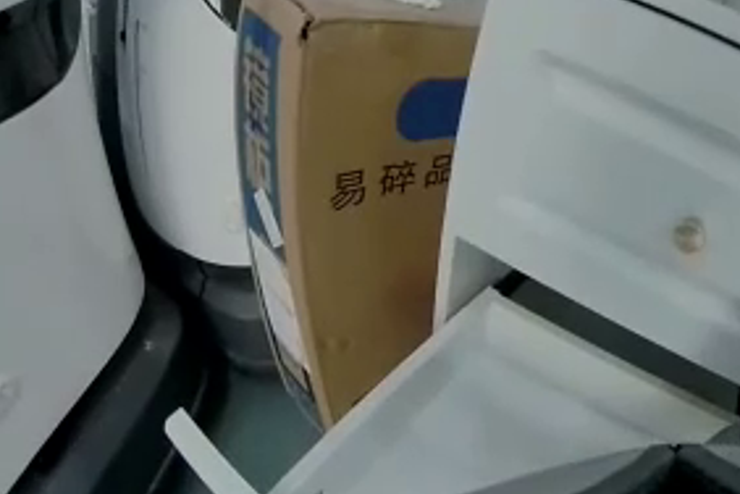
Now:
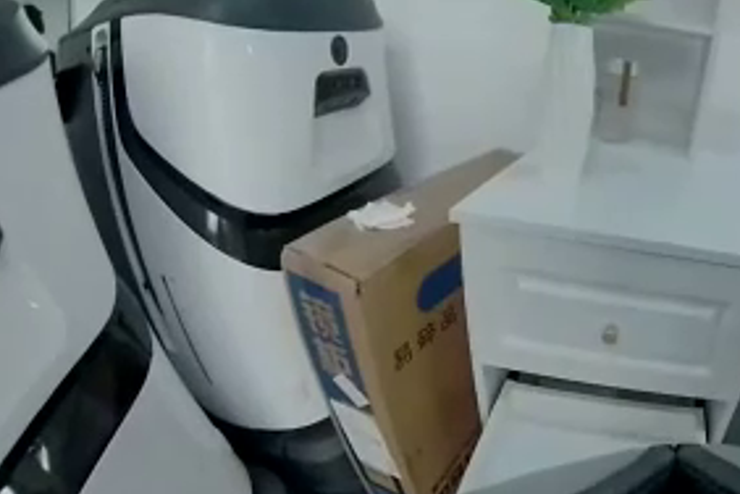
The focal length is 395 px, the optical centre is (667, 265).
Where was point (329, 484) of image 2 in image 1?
[239, 351]
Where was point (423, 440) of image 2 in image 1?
[354, 331]
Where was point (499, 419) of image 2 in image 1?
[458, 338]
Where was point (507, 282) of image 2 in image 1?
[539, 84]
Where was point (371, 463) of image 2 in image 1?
[283, 340]
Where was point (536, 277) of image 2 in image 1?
[594, 84]
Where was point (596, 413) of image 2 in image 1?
[603, 380]
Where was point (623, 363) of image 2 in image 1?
[689, 302]
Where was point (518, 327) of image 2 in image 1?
[533, 181]
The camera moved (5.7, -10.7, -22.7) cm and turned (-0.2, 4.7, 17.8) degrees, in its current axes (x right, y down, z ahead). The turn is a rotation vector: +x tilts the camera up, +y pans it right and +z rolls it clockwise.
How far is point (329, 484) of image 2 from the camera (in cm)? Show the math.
In image 1: (239, 351)
Lens distortion: too large to triangulate
Depth ≈ 64.5 cm
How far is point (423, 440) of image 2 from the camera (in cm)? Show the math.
In image 1: (354, 331)
Lens distortion: too large to triangulate
Depth ≈ 60.1 cm
